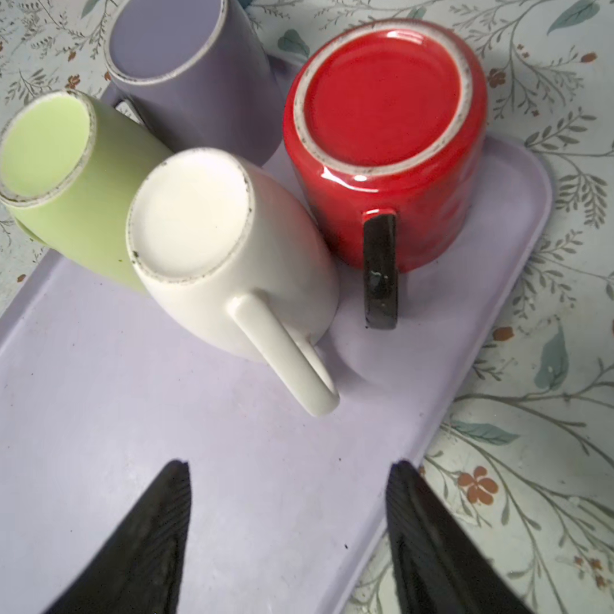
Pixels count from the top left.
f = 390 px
If the lilac tray at x=88, y=394 were picked up and set down at the red mug at x=383, y=122, it would have traveled across the image to the right.
Compared with the jaws, the lilac mug at x=192, y=76 is further to the left in the image.
Compared with the white mug at x=230, y=258, the jaws are further to the right in the image.
The answer for where the lilac tray at x=88, y=394 is vertically in the image relative to the lilac mug at x=192, y=76 is down.
For the white mug at x=230, y=258 versus the lilac tray at x=88, y=394 in the camera frame, the vertical direction is up.
In image terms, the vertical direction the red mug at x=383, y=122 must move to reach the lilac tray at x=88, y=394 is down.
the depth move for the lilac tray at x=88, y=394 to reach the white mug at x=230, y=258, relative to the camera, is closer
